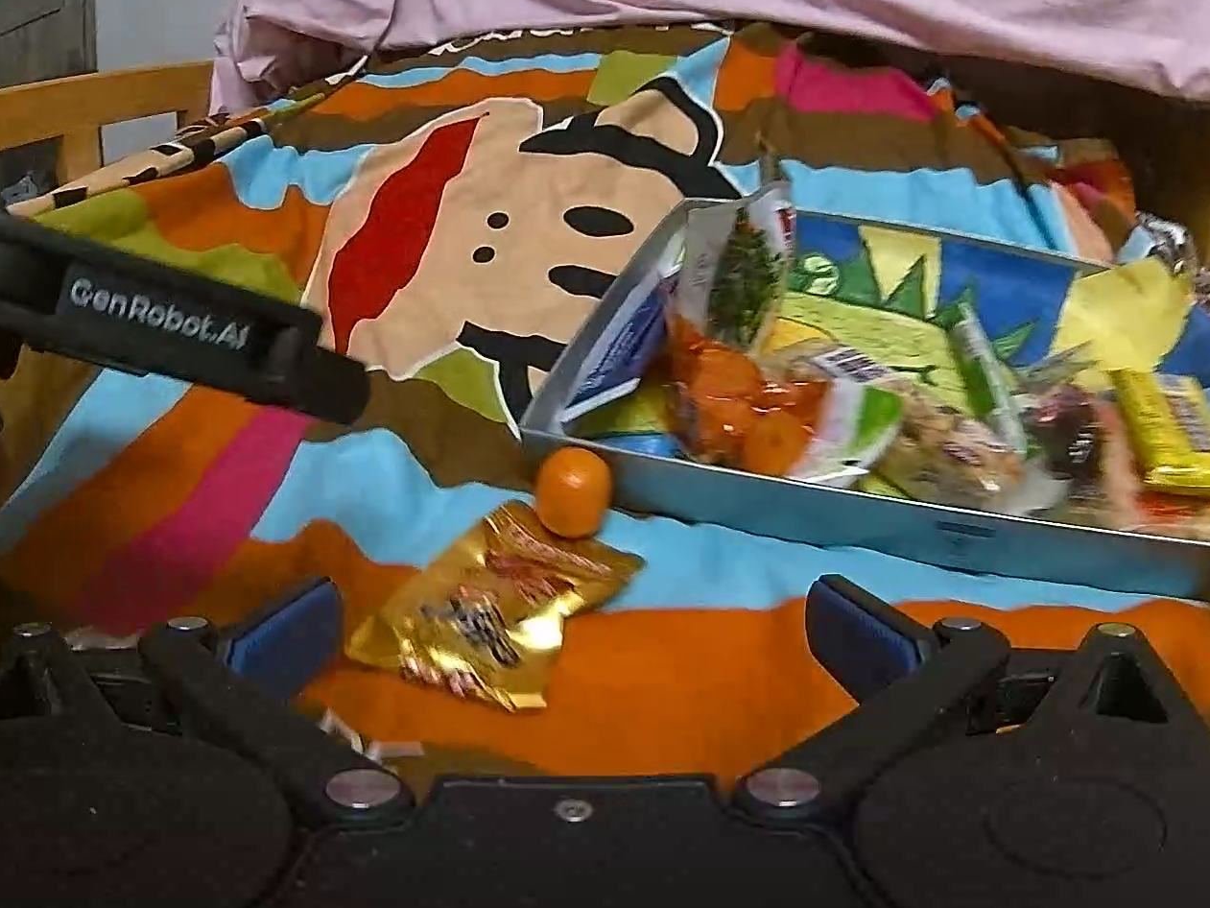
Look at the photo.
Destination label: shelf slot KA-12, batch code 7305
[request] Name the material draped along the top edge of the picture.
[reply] It is pink fabric.
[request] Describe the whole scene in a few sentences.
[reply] A black gripper with blue pads is held over a colourful cloth with wavy stripes and a large cartoon face. A shallow box full of packaged items sits on the cloth to the right, with a small orange object and a shiny gold packet lying in front of it. Pink fabric and part of a wooden frame can be seen in the background.
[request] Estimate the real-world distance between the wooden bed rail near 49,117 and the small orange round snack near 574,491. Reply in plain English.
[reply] Taking depth into account, the wooden bed rail near 49,117 and the small orange round snack near 574,491 are 60.9 cm apart.
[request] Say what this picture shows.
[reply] The picture shows a black gripper in front of a brightly patterned cloth holding a box of assorted packets, with a gold packet and a small orange item lying outside the box.
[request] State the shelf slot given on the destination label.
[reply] The shelf slot is KA-12.
